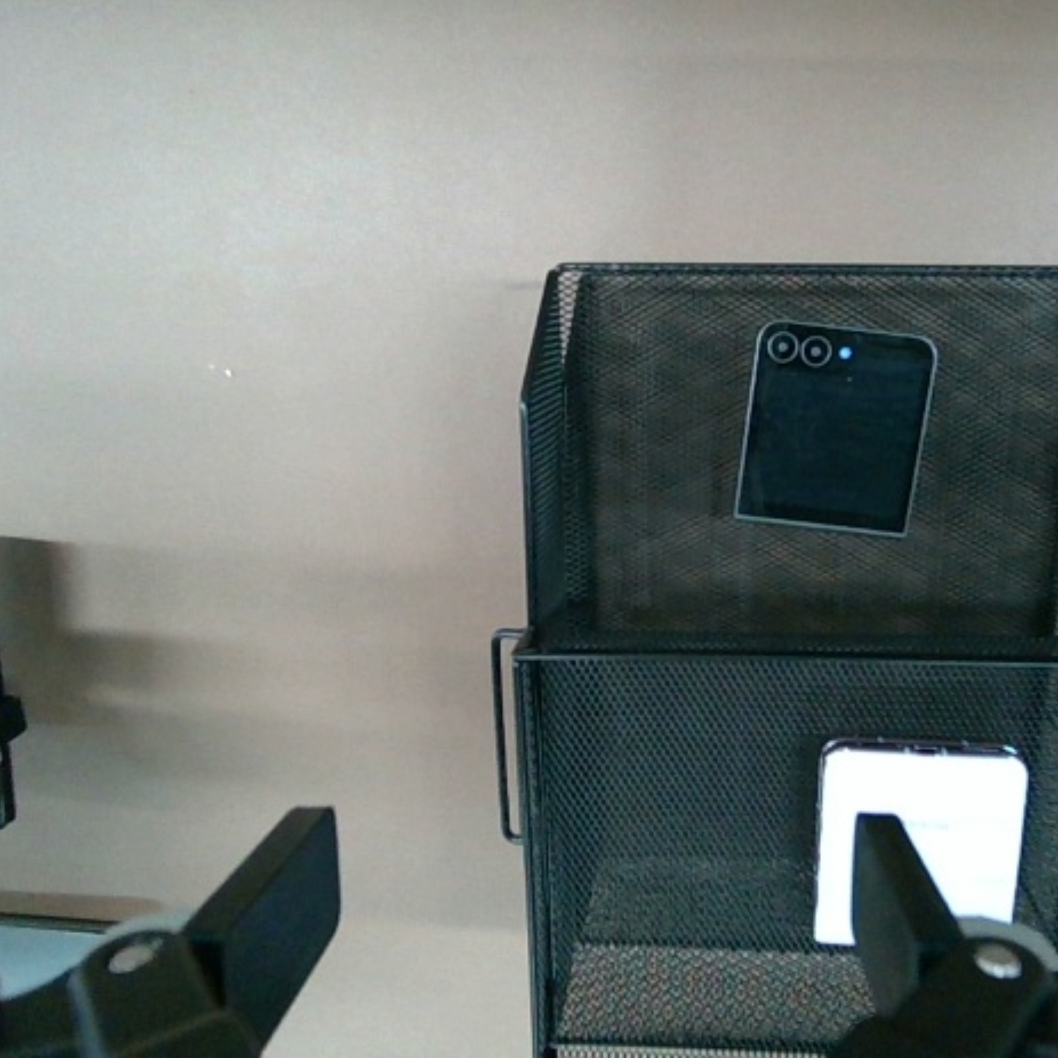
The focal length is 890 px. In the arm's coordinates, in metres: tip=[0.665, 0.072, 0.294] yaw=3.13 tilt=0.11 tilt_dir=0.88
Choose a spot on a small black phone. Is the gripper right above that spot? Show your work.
Small black phone: pixel (842, 394)
Where the gripper would land: (672, 516)
Offset right in the picture ≈ 0.072 m
Offset up in the picture ≈ 0.067 m
Picture right, in the arm's axes = (cos(yaw), sin(yaw)) = (cos(3.13), sin(3.13)) = (-1.000, 0.012)
Picture up, in the arm's axes = (-sin(yaw), cos(yaw)) = (-0.012, -1.000)
Move = offset right * picture right + offset up * picture up = 0.072 * (-1.000, 0.012) + 0.067 * (-0.012, -1.000) = (-0.073, -0.066) m
Target = tip + move = (0.665, 0.072) + (-0.073, -0.066) = (0.592, 0.006) m
Distance to move = sqrt((-0.073)^2 + (-0.066)^2) = 0.098 m
Lined up (within 0.02 m)? 0.098 >= 0.02, so no
